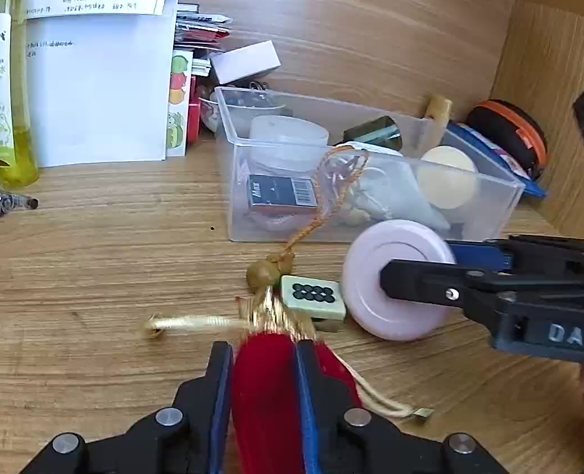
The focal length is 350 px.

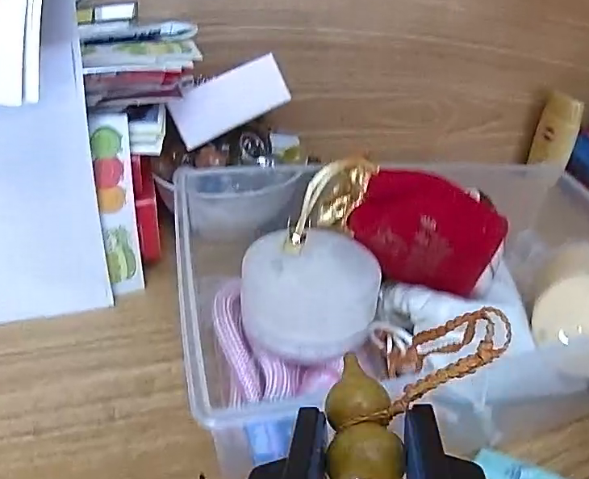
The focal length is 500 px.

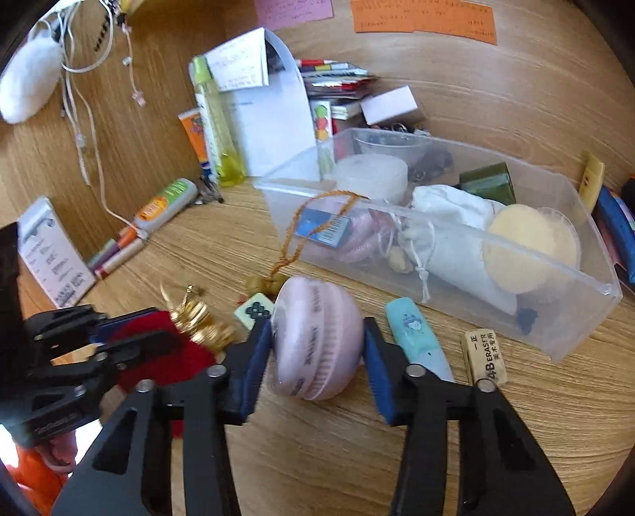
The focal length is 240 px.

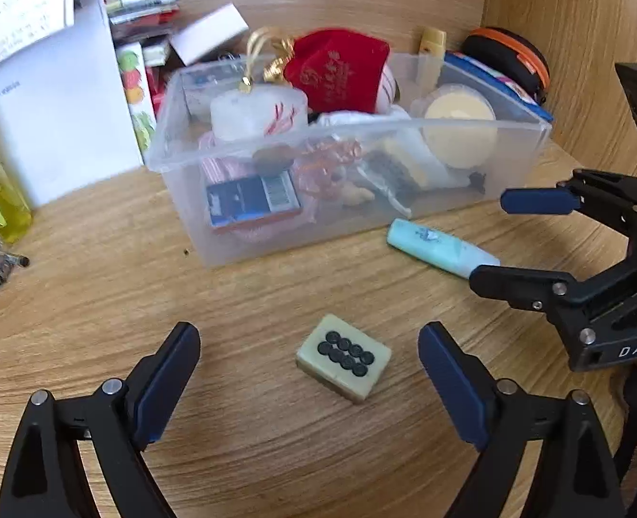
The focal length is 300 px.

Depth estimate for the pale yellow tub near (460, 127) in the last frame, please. 130 mm
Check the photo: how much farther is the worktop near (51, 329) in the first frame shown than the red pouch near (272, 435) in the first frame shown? 42 mm
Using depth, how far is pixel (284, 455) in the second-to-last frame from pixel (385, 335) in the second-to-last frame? 97 mm
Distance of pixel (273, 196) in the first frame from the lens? 215 mm
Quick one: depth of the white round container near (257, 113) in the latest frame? 156 mm
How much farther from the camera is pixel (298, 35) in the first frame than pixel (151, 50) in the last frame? 236 mm
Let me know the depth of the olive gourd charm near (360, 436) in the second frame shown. 107 mm
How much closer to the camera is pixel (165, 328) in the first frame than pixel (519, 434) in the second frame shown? 57 mm
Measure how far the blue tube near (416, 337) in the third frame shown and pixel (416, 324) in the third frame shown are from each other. 10 mm
